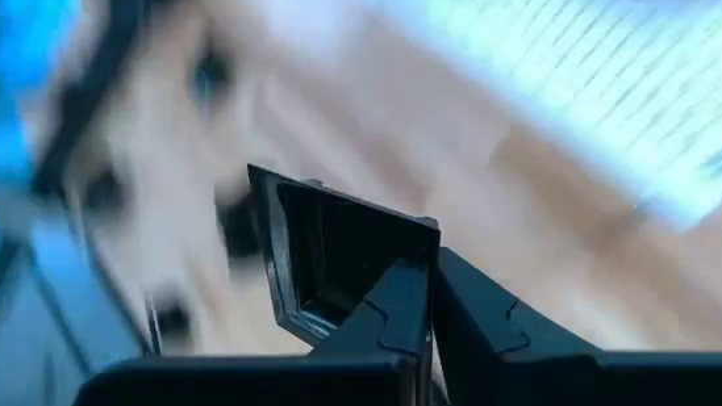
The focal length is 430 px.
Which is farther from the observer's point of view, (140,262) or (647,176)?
(140,262)

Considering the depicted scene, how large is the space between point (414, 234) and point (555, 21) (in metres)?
0.31

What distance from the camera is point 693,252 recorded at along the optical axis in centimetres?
28.1

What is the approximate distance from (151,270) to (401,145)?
377 mm

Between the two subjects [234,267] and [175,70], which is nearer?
[234,267]

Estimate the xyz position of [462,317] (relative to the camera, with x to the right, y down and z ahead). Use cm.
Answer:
(1.8, 2.0, 7.4)

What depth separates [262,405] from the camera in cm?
3.6

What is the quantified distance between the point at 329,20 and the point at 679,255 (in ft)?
1.23

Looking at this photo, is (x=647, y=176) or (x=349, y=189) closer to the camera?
(x=647, y=176)

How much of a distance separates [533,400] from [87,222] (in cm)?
71.9

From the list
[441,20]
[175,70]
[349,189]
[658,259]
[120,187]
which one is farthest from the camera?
[120,187]

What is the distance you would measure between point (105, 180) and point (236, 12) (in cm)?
30.5

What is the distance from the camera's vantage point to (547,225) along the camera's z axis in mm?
331

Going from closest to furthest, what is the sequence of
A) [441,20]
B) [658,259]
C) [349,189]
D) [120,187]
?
[658,259] < [441,20] < [349,189] < [120,187]

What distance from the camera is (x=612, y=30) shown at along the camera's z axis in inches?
12.08

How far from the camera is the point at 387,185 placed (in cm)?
40.2

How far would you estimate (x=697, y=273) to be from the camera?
280 mm

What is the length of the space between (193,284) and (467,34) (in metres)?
0.42

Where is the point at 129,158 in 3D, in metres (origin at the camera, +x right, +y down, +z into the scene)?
(-0.311, -0.061, 0.593)

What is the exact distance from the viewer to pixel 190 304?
20.92 inches

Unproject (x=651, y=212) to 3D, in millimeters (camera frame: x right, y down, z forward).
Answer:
(212, 7, 294)

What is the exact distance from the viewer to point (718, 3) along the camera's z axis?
0.27 metres

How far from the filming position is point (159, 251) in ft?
1.84
